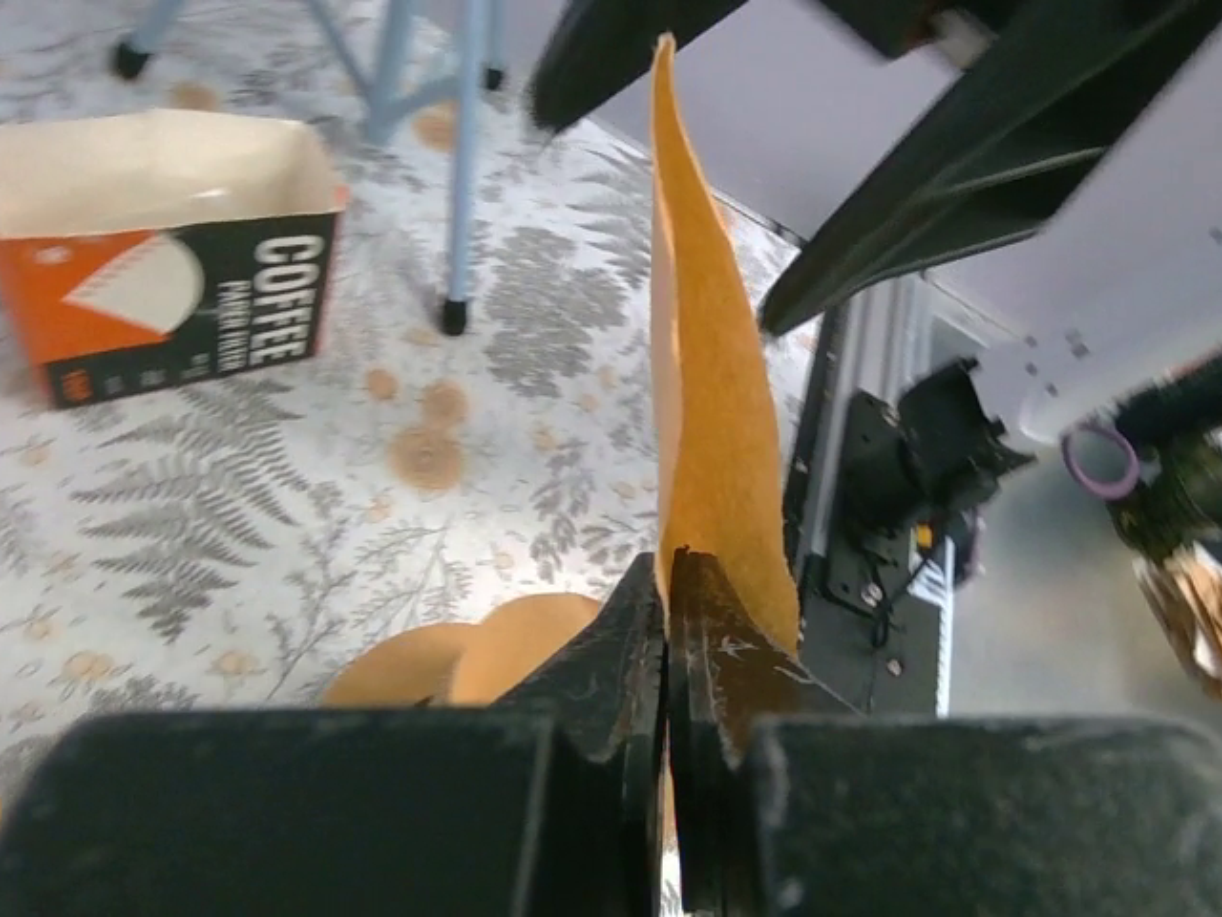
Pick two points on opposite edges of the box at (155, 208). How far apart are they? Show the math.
Actual size ≈ 13.3 cm
Endpoints: (137, 116), (190, 380)
Apparent size = sqrt((190 - 137)^2 + (380 - 116)^2) = 269 px
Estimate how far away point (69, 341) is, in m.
0.37
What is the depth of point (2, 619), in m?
0.36
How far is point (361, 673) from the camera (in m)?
0.33
